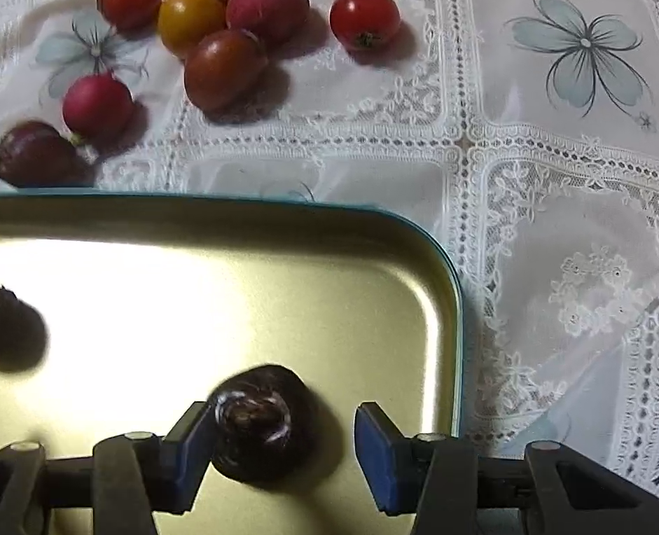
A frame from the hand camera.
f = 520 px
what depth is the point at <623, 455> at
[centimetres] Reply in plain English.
Seen from the camera, the point at <623, 455> lies at a depth of 14.9 cm.
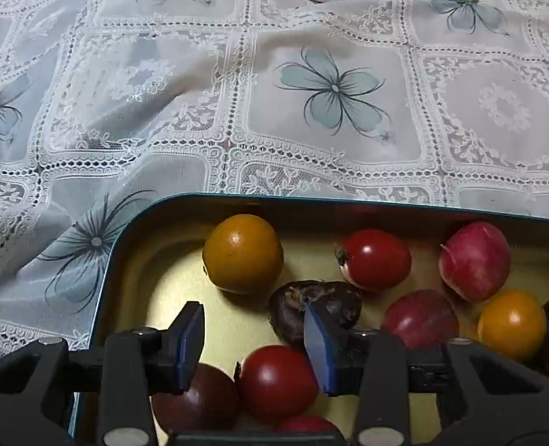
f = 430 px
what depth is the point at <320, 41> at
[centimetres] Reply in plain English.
Seen from the camera, the point at <320, 41> lies at a depth of 29.5 cm.
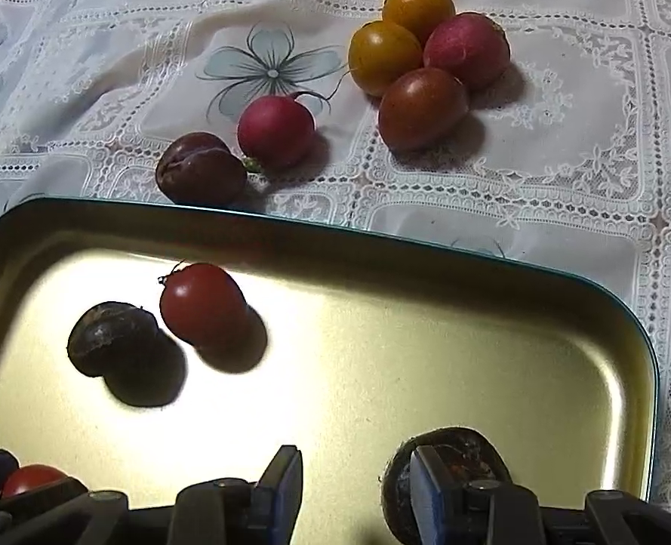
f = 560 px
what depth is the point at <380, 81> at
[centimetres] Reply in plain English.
Seen from the camera, the point at <380, 81> lies at a depth of 26.3 cm.
